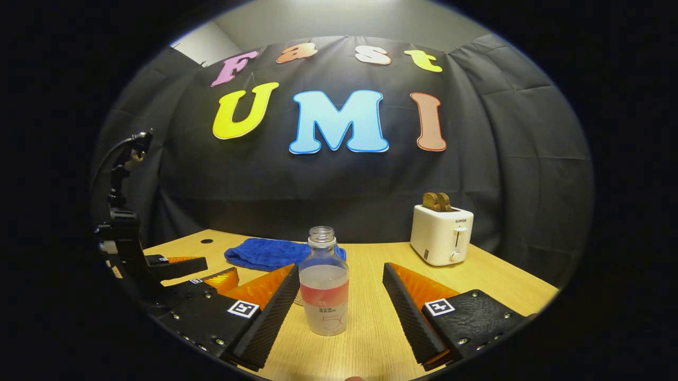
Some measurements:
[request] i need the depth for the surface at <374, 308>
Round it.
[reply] 24 cm.
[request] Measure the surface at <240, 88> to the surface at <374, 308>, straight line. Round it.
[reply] 107 cm.
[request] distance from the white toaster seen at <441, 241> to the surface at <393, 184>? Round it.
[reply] 29 cm.
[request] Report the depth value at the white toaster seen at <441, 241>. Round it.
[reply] 35 cm.
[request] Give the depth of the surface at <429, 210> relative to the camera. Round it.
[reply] 42 cm.
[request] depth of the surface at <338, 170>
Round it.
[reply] 59 cm.
